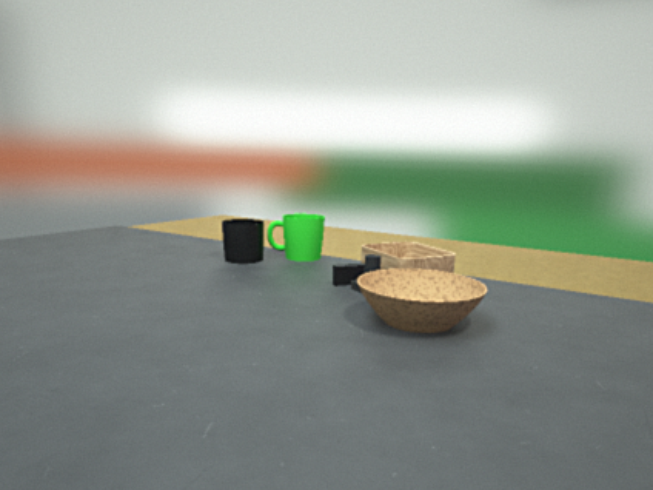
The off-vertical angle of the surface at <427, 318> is 37 deg.
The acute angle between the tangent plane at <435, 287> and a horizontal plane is 55 deg.
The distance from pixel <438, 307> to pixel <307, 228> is 39 centimetres.
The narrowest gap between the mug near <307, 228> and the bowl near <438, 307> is 26 centimetres.
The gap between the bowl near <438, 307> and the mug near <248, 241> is 28 centimetres.
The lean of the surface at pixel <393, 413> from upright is 90 deg.
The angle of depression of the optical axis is 10 deg.
